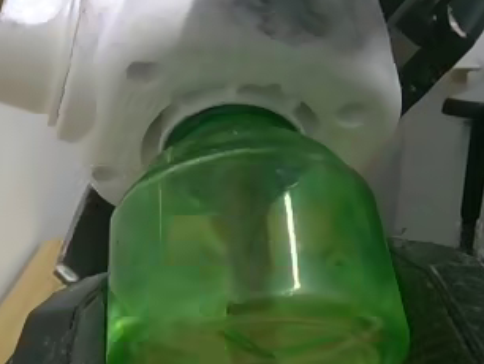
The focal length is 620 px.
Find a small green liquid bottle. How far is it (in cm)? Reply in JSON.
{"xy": [247, 280], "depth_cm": 7.9}
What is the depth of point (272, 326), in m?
0.081
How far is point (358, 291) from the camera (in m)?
0.079
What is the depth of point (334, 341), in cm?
8.4
